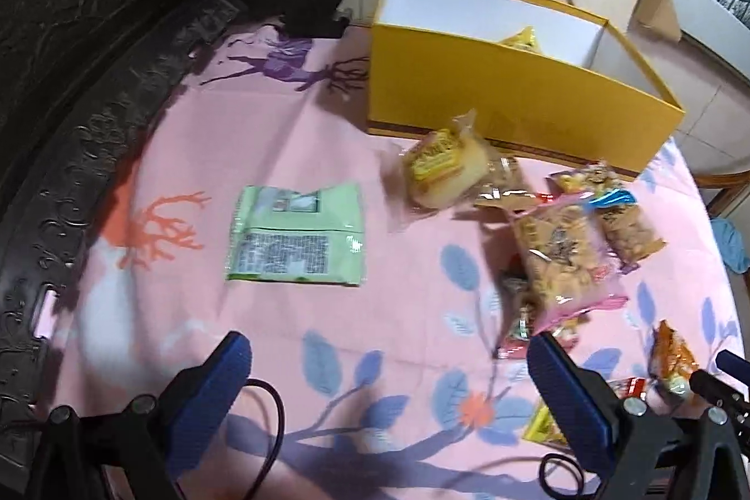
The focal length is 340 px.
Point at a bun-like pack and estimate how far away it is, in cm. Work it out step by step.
Pixel: (444, 172)
Endpoints: (405, 190), (485, 143)
Size in pixels = √((485 − 405)² + (190 − 143)²) = 93 px
Physical size ≈ 7.8 cm
Distance from the camera = focal length × physical size ÷ size in pixels = 340 × 7.8 ÷ 93 = 28.5 cm
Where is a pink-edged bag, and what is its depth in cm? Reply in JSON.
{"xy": [560, 261], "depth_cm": 21.9}
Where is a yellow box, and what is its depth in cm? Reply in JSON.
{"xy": [505, 99], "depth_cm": 27.7}
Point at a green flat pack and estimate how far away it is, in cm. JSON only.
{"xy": [296, 233], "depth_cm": 25.3}
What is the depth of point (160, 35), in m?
0.274
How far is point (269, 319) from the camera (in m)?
0.232
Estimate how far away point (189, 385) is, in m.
0.074
